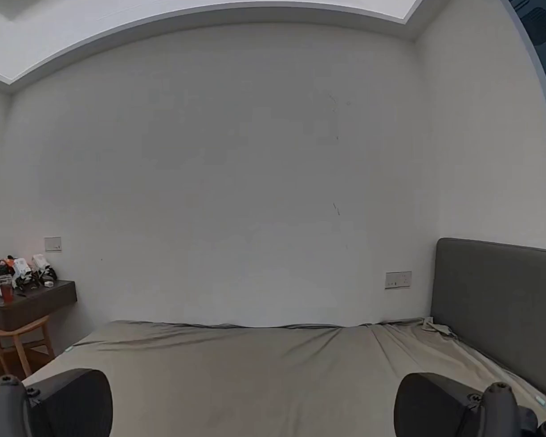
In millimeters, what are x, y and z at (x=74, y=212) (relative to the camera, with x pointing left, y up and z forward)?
(1234, 81, 1262)

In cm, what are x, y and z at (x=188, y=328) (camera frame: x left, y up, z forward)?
(45.4, -58.7, 122.3)

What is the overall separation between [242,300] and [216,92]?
116.3 cm

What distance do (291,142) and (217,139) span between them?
39.0 cm

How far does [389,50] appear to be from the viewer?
1361mm

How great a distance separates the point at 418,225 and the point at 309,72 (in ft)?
3.559

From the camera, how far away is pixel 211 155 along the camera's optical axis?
1304 millimetres

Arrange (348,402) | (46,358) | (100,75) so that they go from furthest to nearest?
(100,75)
(46,358)
(348,402)

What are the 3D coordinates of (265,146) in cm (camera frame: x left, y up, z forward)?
(3.6, 38.3, 131.5)

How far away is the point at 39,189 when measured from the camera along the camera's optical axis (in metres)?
1.250

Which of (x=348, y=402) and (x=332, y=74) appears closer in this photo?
(x=348, y=402)

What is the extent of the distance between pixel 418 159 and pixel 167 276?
62.97 inches

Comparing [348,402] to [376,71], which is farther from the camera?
[376,71]

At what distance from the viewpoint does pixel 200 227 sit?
129.2 centimetres

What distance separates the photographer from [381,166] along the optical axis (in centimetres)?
133.4

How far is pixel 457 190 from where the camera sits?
1.190 meters

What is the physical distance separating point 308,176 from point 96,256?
1.317 m

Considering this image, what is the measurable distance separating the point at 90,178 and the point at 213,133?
31.75 inches

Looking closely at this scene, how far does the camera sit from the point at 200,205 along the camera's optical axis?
129.5 cm

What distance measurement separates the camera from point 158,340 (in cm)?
105.4

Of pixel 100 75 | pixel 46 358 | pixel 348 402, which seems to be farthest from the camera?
pixel 100 75

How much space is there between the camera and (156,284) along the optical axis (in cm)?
127.5

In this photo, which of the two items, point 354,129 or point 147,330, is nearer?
point 147,330
